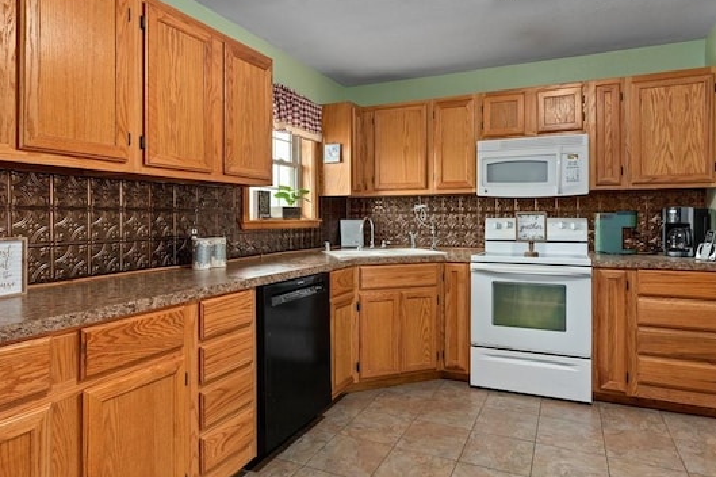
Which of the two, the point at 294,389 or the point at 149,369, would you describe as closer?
the point at 149,369

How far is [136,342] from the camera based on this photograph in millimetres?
1510

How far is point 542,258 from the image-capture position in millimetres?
2894

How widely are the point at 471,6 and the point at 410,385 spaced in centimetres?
252

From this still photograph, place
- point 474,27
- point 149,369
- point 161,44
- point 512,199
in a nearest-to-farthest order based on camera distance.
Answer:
point 149,369, point 161,44, point 474,27, point 512,199

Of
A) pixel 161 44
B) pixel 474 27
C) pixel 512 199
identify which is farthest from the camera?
pixel 512 199

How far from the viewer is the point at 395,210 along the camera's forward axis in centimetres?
398

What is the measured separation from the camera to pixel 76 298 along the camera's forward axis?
156 centimetres

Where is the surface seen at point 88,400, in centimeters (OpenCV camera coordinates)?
(-81, 49, 137)

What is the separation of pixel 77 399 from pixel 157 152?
1.04 meters

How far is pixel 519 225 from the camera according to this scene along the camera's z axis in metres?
3.17

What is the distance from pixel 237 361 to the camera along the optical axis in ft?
6.40

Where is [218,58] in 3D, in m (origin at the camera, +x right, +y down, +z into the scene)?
(-0.71, -0.92, 2.23)

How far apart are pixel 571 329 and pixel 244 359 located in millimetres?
2026

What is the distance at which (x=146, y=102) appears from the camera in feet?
6.20

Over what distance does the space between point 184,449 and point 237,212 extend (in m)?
1.50

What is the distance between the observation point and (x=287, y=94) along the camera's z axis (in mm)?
3196

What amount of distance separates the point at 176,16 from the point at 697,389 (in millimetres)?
3443

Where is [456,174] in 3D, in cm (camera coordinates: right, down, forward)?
(80, -52, 344)

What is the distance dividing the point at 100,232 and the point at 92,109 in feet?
2.02

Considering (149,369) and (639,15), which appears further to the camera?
(639,15)

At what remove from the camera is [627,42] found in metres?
3.02

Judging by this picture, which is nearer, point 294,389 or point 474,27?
point 294,389
